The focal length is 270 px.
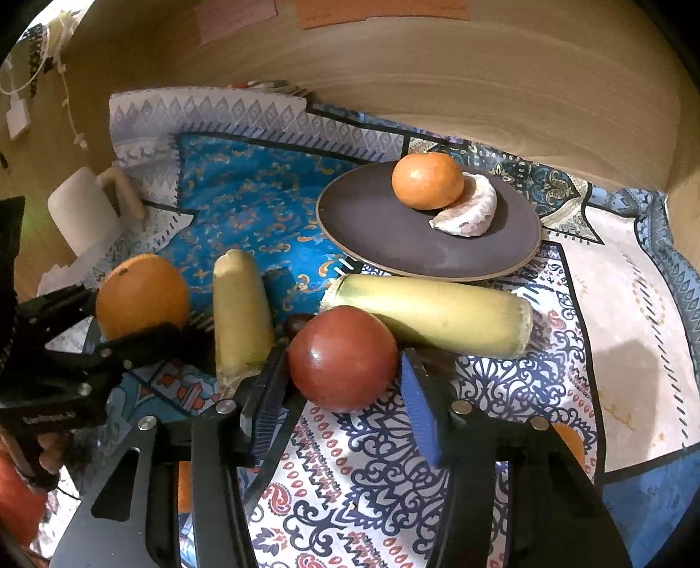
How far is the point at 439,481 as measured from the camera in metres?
0.092

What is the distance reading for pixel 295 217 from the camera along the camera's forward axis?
247mm

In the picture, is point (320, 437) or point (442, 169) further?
point (442, 169)

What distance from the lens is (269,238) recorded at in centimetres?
23.6

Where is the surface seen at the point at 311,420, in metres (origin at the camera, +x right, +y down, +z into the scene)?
(-0.019, 0.067, 0.121)

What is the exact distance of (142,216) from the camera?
279 millimetres

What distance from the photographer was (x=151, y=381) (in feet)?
0.433

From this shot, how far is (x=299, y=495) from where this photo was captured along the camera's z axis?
9.2cm

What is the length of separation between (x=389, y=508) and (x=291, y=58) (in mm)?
442

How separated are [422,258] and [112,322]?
0.200 metres

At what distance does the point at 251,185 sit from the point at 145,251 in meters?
0.160

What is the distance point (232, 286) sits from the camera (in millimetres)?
151

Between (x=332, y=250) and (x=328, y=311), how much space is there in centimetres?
10.1

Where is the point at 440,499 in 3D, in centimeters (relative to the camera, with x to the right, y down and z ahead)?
(4.0, 9.3, 8.6)

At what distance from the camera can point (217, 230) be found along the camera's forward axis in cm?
25.0

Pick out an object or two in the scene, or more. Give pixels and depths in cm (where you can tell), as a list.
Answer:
- wooden holder (89, 209)
- dark plate (393, 248): 19.4 cm
- patterned cloth (503, 394): 11.4 cm
- red apple (343, 357): 10.1 cm
- wooden wall (437, 76): 23.2 cm

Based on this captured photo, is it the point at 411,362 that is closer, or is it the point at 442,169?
the point at 411,362

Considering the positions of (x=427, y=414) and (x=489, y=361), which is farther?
(x=489, y=361)
